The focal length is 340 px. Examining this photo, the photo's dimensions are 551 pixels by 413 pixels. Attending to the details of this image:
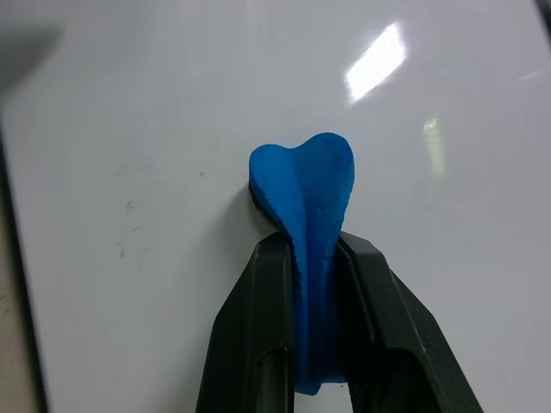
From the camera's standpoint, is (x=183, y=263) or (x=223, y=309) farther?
(x=183, y=263)

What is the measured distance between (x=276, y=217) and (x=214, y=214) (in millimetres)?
27

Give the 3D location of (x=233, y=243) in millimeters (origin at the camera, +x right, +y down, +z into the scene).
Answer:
(-12, 12, 109)

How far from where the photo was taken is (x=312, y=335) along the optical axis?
0.077m

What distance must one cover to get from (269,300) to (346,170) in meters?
0.048

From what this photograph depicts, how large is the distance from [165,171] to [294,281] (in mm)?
59

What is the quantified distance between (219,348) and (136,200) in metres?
0.066

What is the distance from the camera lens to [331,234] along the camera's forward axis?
8.6 cm

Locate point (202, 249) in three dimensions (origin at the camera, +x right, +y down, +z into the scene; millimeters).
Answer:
(-22, 14, 108)

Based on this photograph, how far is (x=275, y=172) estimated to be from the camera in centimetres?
10.3

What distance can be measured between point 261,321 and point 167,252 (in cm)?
5.5

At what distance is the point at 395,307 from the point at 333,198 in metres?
0.036

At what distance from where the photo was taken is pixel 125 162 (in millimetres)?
113

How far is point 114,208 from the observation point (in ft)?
0.358

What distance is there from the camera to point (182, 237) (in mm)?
108

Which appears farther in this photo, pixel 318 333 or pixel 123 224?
pixel 123 224

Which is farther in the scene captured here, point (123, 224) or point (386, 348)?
point (123, 224)

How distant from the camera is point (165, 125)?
0.384 ft

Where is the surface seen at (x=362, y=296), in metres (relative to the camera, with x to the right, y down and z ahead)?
(0.018, 0.018, 0.067)

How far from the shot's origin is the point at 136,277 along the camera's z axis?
0.342 feet

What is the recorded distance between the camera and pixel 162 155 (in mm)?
114
